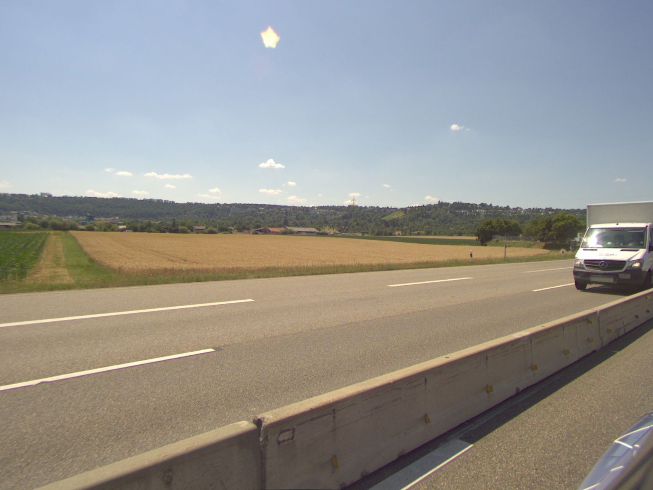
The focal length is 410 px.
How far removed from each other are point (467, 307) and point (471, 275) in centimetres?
1014

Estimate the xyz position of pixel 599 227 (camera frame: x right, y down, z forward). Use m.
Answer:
(9.68, -0.61, 15.02)

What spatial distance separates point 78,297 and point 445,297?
9.78 m

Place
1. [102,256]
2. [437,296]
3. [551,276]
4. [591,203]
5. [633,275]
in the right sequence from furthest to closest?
[102,256] → [551,276] → [591,203] → [633,275] → [437,296]

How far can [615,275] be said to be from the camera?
1314cm

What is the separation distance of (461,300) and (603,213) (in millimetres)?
8657

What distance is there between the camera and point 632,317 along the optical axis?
748 centimetres

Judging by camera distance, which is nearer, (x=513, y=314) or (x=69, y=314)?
(x=69, y=314)

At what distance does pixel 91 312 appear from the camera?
8198mm

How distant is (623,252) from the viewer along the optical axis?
13.3m

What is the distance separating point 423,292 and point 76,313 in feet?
30.2

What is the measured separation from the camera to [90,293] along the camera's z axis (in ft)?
36.4

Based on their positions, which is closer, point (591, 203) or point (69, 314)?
point (69, 314)

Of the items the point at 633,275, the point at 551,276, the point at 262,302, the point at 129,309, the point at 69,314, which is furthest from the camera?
the point at 551,276

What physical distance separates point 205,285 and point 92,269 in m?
18.6

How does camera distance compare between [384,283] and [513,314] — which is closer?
[513,314]

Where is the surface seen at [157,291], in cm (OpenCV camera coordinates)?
(-502, 132, 1175)

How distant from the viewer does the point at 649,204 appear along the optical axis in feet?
48.3

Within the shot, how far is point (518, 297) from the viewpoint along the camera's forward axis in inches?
452

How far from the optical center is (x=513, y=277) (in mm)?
18382

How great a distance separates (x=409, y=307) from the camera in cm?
953

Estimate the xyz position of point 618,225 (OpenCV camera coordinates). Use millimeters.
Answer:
(9928, -651, 14428)

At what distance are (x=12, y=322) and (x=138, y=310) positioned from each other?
2239mm
